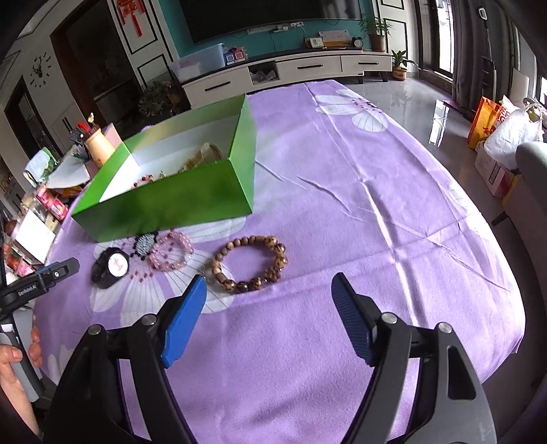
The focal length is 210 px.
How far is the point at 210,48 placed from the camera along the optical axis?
1248 mm

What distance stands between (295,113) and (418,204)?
28.9 cm

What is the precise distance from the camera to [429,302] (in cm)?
12.8

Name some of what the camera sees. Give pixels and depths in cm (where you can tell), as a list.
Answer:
- black watch (111, 266): 19.4 cm
- pink bead bracelet (171, 254)
- green box (178, 205): 21.1 cm
- brown bead bracelet (250, 263)

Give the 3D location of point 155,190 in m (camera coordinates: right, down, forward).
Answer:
(-0.118, -0.032, 0.192)

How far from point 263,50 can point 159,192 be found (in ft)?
7.09

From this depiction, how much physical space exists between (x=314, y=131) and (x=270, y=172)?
0.386ft

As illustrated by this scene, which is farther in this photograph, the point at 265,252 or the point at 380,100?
the point at 380,100

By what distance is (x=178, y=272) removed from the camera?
20.4 centimetres

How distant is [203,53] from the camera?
128.7 cm

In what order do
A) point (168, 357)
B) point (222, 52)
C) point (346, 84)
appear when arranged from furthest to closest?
point (346, 84) > point (222, 52) > point (168, 357)

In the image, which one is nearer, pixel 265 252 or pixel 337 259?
pixel 337 259

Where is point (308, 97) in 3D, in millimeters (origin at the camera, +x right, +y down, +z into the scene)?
(90, -295, 427)

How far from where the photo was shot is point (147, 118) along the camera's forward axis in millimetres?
1668

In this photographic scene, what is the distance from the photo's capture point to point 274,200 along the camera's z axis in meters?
0.24

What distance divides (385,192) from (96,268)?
388 millimetres

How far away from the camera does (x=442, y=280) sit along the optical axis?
13.4 centimetres

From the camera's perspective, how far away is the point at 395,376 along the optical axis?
4.1cm
